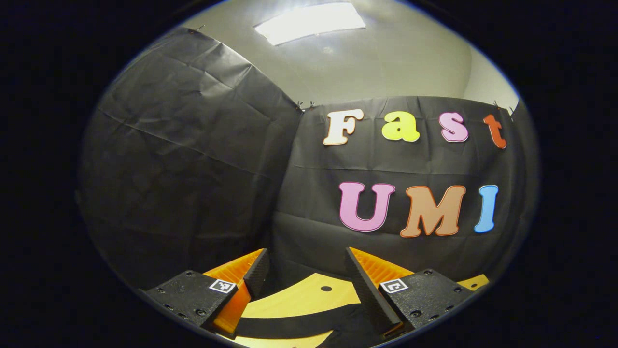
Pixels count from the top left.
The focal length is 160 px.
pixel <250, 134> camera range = 0.76 m
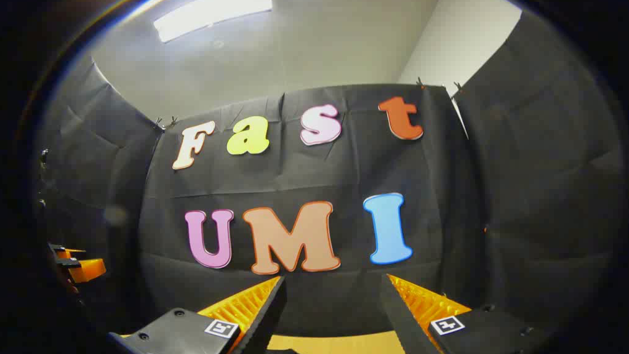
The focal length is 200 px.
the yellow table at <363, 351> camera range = 0.38 m
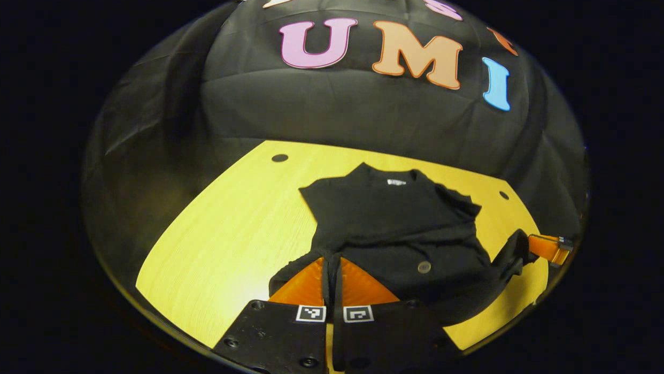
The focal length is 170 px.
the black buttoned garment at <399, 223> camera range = 0.26 m
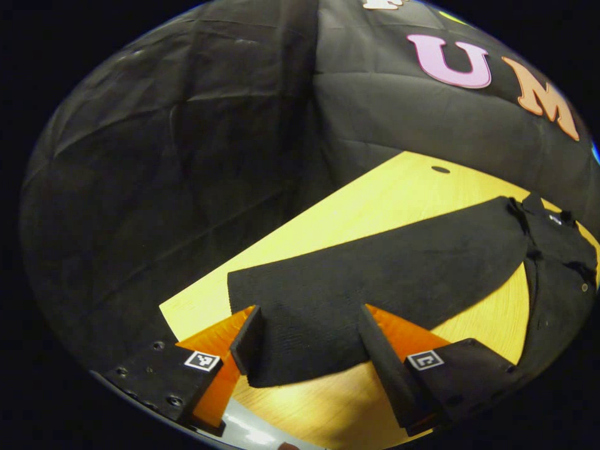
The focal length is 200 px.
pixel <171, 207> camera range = 0.37 m
